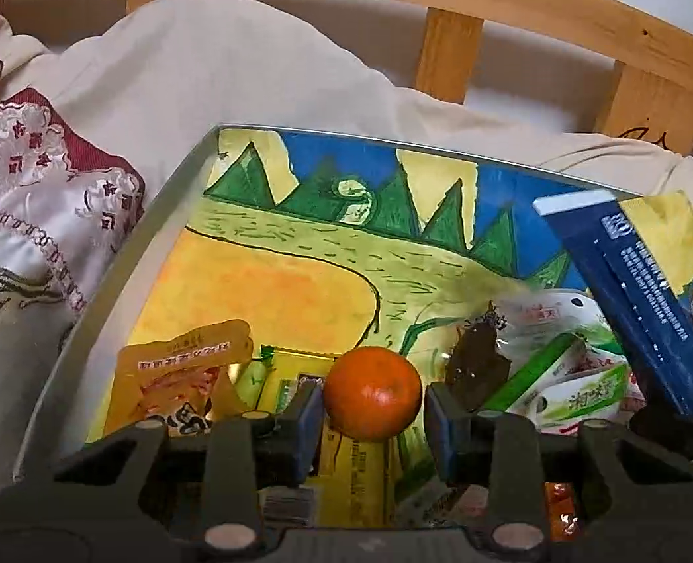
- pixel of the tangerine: <372, 392>
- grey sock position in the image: can't see any grey sock
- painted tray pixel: <120, 273>
